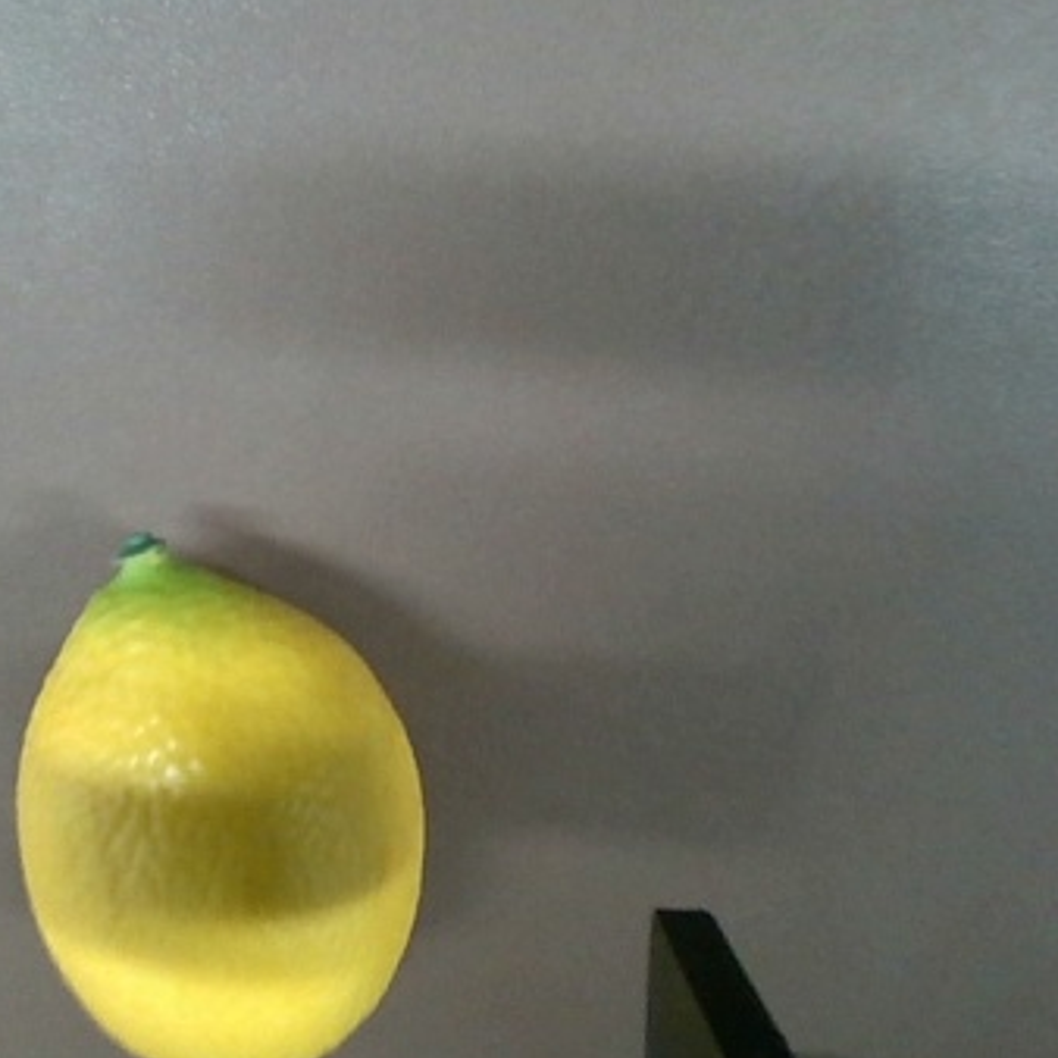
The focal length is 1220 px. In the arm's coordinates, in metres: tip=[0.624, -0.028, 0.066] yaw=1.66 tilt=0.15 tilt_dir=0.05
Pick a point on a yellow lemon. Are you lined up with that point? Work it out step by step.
Yellow lemon: pixel (217, 762)
Spot straight below the gripper: (298, 924)
Error right in the picture: about -0.010 m
Error up in the picture: about 0.025 m
Picture right, in the arm's axes = (cos(yaw), sin(yaw)) = (cos(1.66), sin(1.66)) = (-0.089, 0.996)
Picture up, in the arm's axes = (-sin(yaw), cos(yaw)) = (-0.996, -0.089)
Move = error right * picture right + error up * picture up = -0.010 * (-0.089, 0.996) + 0.025 * (-0.996, -0.089) = (-0.024, -0.012) m
Target = tip + move = (0.624, -0.028) + (-0.024, -0.012) = (0.600, -0.040) m
Distance to move = sqrt((-0.024)^2 + (-0.012)^2) = 0.027 m
Lined up (within 0.02 m)? 0.027 >= 0.02, so no
